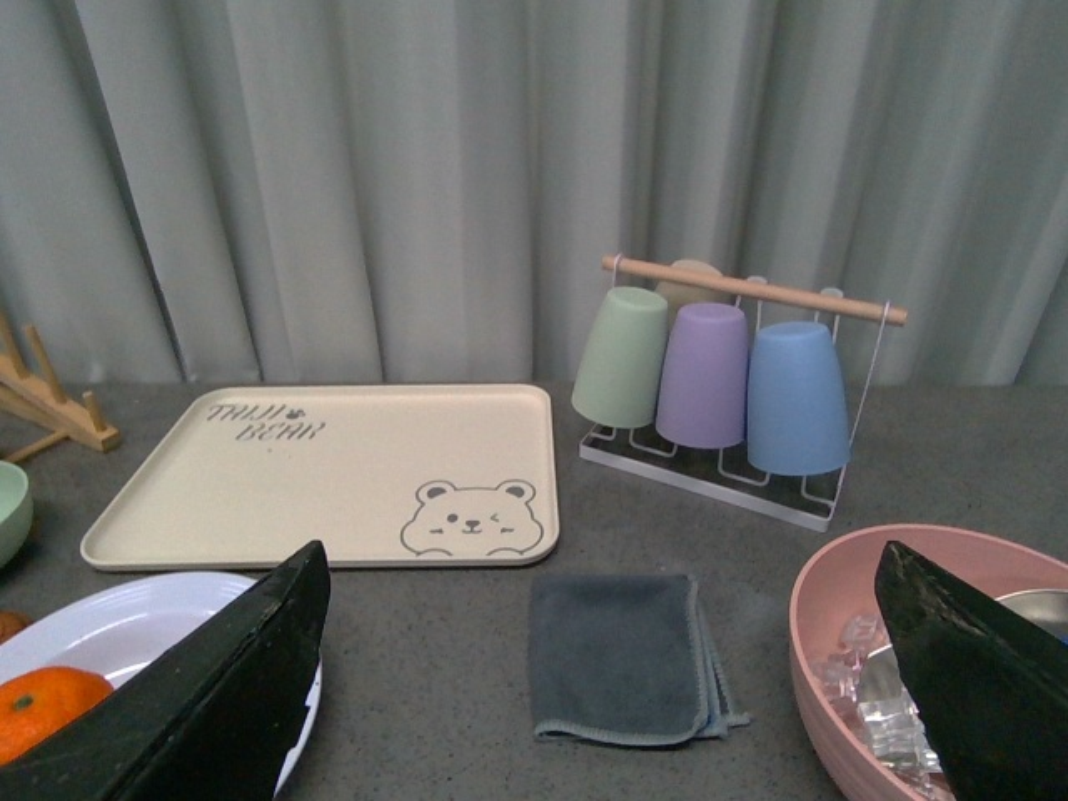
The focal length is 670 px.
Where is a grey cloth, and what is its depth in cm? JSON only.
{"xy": [621, 656], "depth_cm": 43.2}
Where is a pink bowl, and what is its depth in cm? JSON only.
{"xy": [835, 653], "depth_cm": 40.2}
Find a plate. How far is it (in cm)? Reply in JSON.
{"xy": [117, 619], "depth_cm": 43.4}
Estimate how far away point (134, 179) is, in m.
0.638
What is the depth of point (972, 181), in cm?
66.7
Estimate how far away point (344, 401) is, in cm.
74.0
